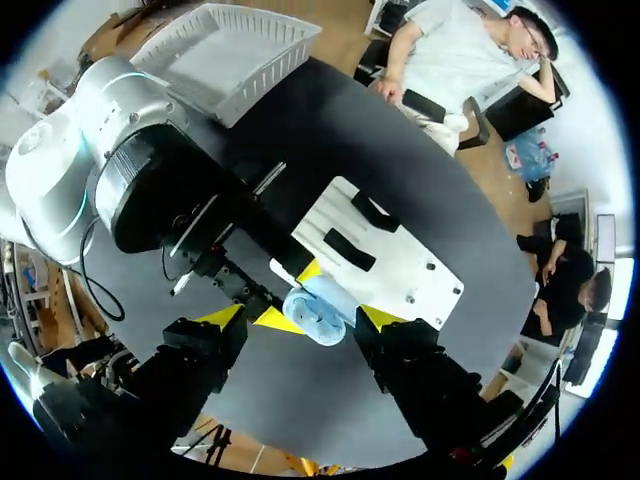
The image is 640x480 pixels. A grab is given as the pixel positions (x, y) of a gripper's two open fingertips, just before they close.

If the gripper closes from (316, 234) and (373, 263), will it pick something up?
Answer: No

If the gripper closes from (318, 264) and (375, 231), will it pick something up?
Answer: No

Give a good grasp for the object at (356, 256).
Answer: [[340, 262], [354, 240]]

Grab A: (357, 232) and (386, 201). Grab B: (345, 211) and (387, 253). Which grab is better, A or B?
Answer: A

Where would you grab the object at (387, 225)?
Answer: [[362, 226], [378, 203]]

